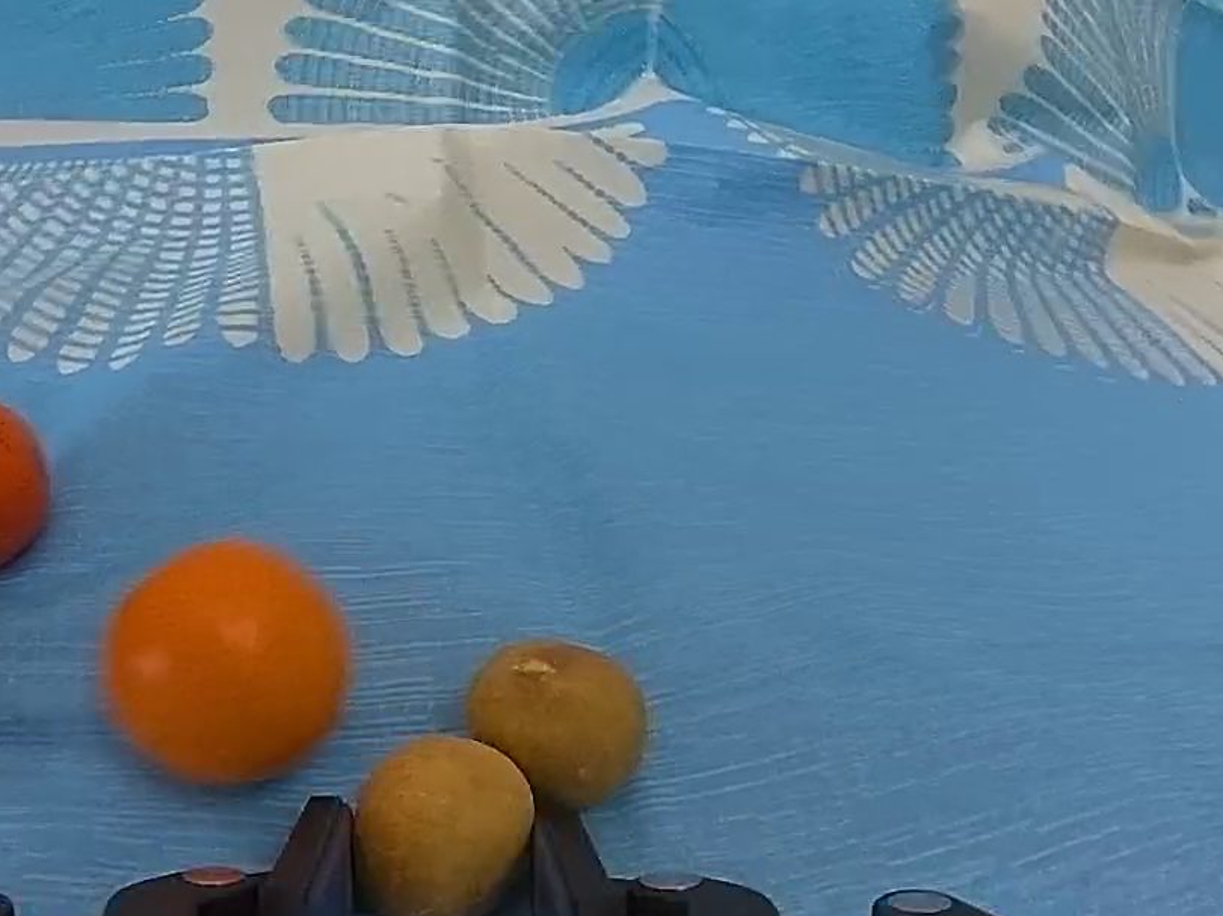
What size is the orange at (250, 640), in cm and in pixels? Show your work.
Physical span ≈ 3.5 cm
Edges: (140, 751), (312, 578)
Span in pixels = √((312 - 140)² + (751 - 578)²) = 244 px
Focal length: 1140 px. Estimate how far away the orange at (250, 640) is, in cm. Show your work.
Depth = focal length × physical span / span in pixels = 1140 × 3.5 / 244 = 16.4 cm
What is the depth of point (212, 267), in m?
0.28
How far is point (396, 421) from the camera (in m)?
0.24
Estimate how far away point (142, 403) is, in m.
0.24
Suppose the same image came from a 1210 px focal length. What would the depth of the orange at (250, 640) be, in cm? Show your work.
Depth = focal length × physical span / span in pixels = 1210 × 3.5 / 244 = 17.4 cm
